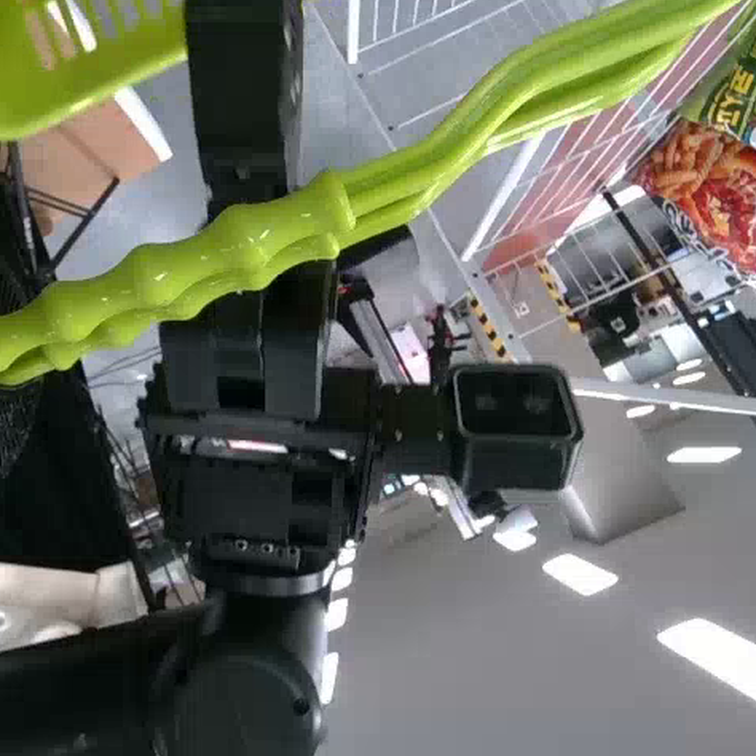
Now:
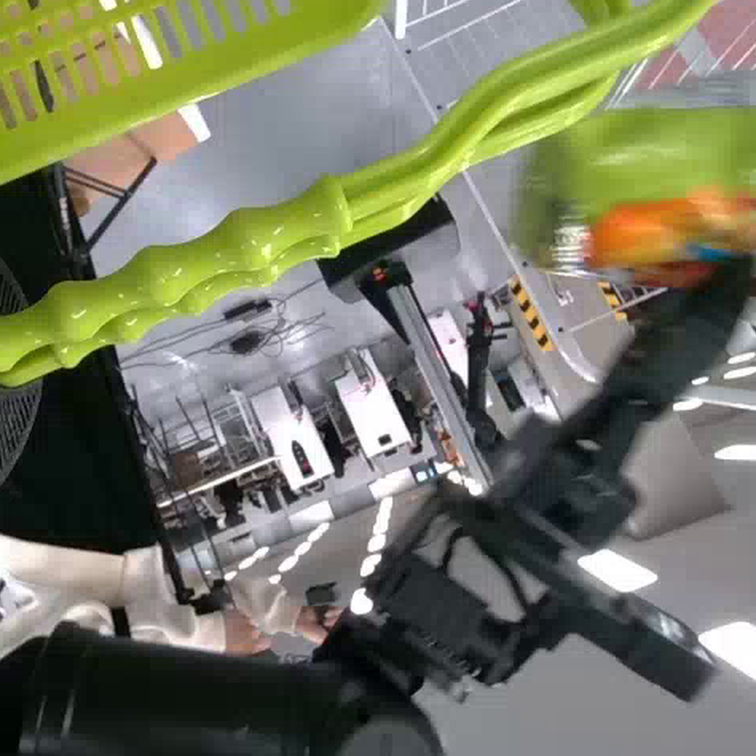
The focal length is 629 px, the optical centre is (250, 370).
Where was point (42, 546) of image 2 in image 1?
[12, 566]
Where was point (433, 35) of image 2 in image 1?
[383, 61]
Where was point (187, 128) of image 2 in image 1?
[149, 147]
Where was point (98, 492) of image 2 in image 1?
[67, 510]
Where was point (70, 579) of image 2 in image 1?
[41, 599]
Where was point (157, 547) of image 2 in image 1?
[128, 565]
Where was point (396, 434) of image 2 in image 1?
hidden
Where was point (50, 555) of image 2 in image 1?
[20, 576]
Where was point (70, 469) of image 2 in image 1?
[39, 488]
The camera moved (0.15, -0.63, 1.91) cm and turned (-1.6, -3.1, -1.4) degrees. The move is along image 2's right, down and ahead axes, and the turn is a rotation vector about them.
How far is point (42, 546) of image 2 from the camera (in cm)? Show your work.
In image 1: (12, 566)
Lens distortion: small
Without the rotation = (12, 566) rotated by (1.6, 3.1, 1.4) degrees = (48, 538)
Disparity in y = 538 - 546 = -8 px, too small to triangulate
Estimated depth ≈ 102.6 cm
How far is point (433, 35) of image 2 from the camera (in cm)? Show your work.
In image 1: (383, 61)
Lens distortion: small
Without the rotation = (383, 61) rotated by (1.6, 3.1, 1.4) degrees = (429, 38)
Disparity in x = 429 - 433 = -4 px, too small to triangulate
Estimated depth ≈ 66.9 cm
